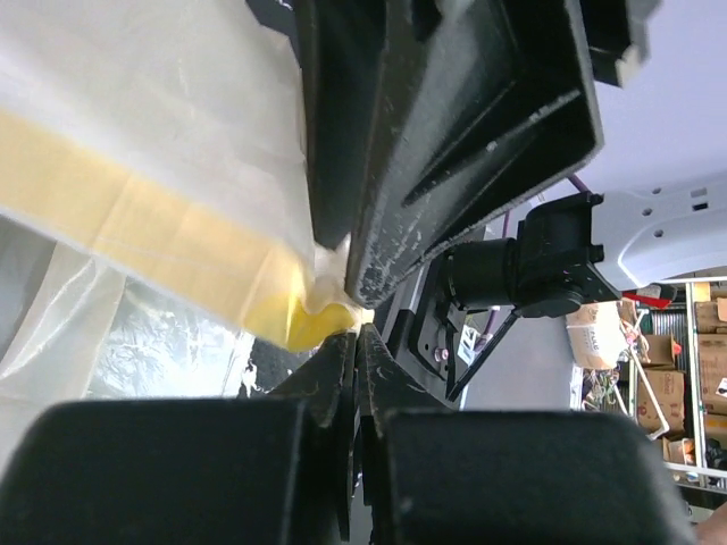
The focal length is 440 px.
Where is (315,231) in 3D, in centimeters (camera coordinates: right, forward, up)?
(-1.6, 14.7, 1.5)

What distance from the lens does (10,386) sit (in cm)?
16.5

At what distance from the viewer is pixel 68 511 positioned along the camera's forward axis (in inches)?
1.15

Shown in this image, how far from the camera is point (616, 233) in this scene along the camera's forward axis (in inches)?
12.23

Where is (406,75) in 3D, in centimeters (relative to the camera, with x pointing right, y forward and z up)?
(0.8, 9.1, 4.2)

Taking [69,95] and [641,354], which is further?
[641,354]

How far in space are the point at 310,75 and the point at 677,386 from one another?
4055 millimetres

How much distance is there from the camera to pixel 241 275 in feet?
0.410

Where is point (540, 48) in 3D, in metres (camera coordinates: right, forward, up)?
(0.041, 0.104, 0.054)

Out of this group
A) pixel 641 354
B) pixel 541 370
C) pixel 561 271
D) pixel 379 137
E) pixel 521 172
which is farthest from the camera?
pixel 641 354

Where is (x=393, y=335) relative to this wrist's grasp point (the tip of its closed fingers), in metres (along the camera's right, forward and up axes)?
(0.026, 0.225, -0.030)

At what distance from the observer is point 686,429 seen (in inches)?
122.85

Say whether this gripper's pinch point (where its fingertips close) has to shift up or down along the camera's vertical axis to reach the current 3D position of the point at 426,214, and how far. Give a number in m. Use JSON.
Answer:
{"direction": "up", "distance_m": 0.036}

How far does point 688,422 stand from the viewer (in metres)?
3.135

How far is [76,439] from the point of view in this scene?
0.032 metres

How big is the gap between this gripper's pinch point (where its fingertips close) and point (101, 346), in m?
0.120

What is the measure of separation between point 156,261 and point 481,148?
0.095 metres

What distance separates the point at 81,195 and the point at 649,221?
1.063 ft

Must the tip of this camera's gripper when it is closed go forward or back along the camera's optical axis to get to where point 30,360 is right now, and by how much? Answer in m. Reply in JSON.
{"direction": "forward", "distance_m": 0.021}

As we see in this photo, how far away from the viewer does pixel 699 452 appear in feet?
9.882

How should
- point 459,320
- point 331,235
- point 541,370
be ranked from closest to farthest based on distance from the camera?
point 331,235 < point 459,320 < point 541,370

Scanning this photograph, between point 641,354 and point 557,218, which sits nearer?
point 557,218

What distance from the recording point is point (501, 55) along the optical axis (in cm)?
10.6

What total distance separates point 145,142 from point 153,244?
30 mm

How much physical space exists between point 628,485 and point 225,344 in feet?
0.755

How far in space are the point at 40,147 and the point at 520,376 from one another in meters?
0.572

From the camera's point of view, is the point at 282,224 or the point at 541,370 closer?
the point at 282,224
